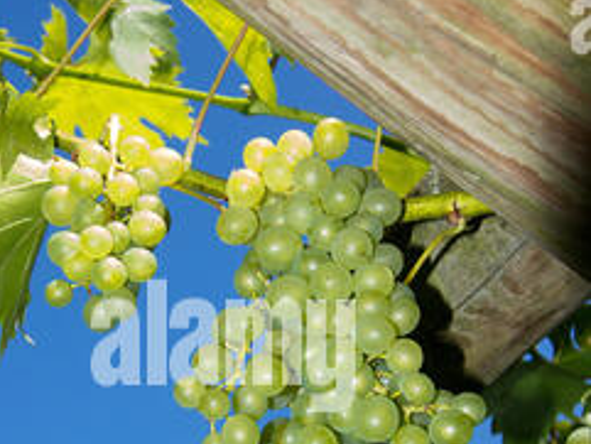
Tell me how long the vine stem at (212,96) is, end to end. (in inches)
2.3 in.
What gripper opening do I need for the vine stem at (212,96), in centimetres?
0.3 cm.
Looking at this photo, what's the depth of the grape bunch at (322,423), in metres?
0.573 m.
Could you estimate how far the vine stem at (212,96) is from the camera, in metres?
0.640 m.
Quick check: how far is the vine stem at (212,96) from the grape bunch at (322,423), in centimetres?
14.5 cm.
